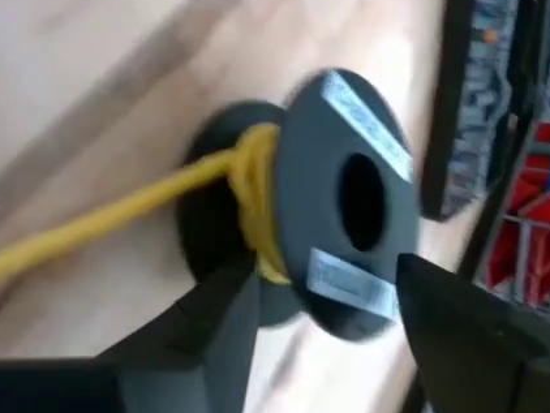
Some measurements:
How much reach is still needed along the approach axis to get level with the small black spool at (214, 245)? Estimated 1 centimeter.
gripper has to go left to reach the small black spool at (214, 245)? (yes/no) Yes
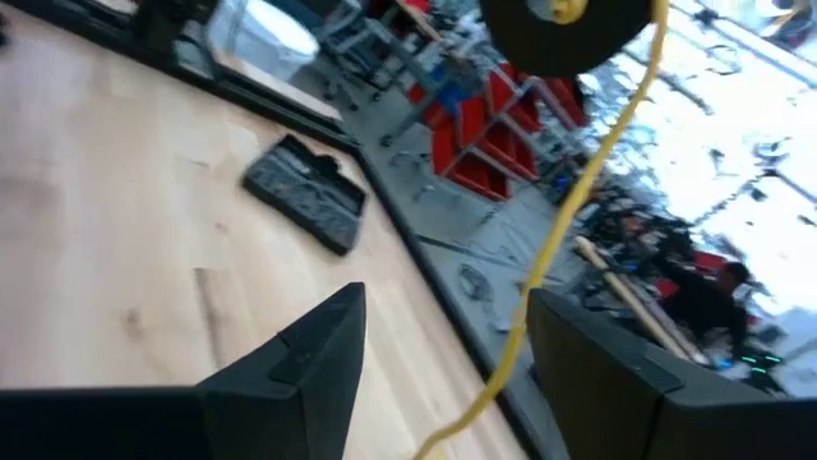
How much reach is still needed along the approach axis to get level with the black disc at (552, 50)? Estimated 8 centimeters.
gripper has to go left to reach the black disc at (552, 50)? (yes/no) No
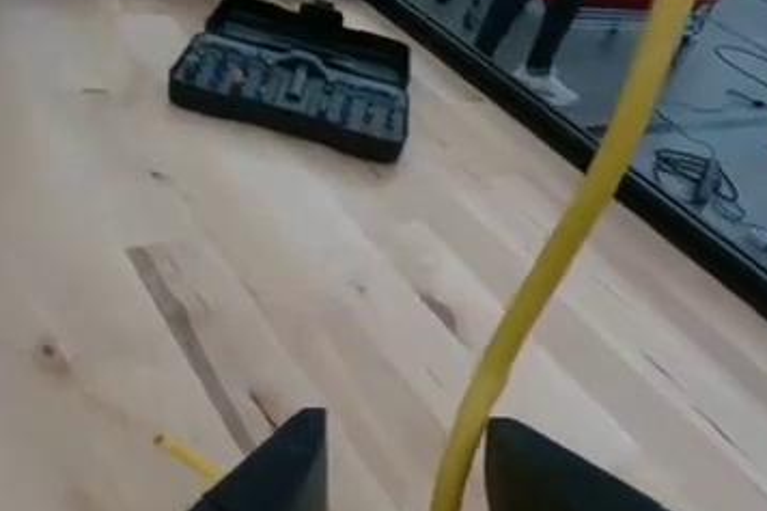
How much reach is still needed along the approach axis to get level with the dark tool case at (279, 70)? Estimated 41 centimeters.
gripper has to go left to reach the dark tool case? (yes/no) Yes
